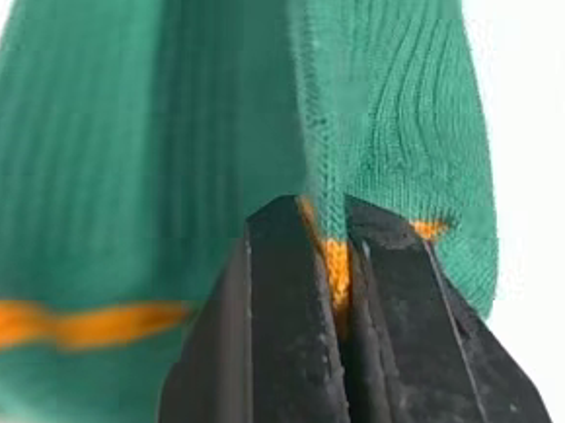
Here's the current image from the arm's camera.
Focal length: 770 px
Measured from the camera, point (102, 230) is 11 cm away.
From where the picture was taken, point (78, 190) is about 12 cm away.
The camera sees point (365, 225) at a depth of 8 cm.
